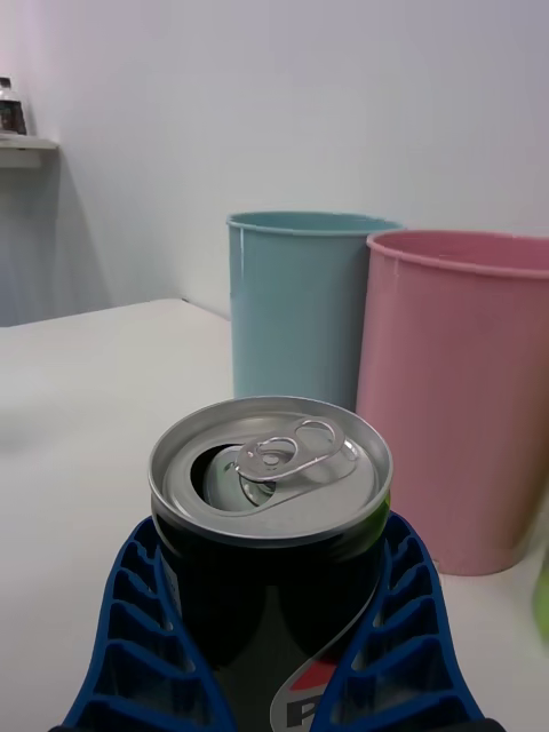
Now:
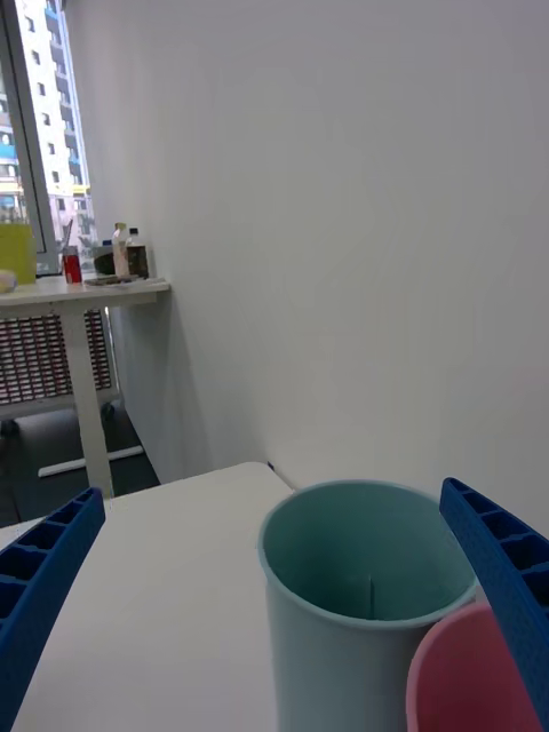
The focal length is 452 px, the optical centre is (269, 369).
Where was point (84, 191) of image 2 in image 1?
out of view
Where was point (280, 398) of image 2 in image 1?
[196, 224]
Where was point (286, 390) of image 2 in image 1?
[203, 213]
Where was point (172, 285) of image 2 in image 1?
[60, 145]
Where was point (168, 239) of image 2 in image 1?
[54, 85]
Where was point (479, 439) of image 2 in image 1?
[387, 187]
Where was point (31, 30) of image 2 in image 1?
out of view
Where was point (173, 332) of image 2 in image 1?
[63, 199]
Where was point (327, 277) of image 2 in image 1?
[249, 75]
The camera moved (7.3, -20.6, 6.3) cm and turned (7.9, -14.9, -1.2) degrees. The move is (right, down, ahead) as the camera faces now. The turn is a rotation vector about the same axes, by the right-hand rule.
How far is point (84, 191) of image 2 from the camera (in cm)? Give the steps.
Same point in image 1: out of view, so can't triangulate
Estimated depth ~ 273.4 cm
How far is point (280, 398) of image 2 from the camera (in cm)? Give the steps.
Same point in image 1: (196, 224)
Lens distortion: small
Without the rotation = (196, 224) rotated by (-7.9, 14.9, 1.2) degrees = (317, 291)
Shift in y = 291 - 398 = -107 px
Pixels from centre = 291 - 369 = -78 px
Depth = (focal length * move down - pixels from centre * move ahead) / shift = (452 * (-20.6) - (-78) * 6.3) / (-107) = (-9311.2 - (-491.4)) / (-107) = -8819.8 / (-107) = 82.4 cm
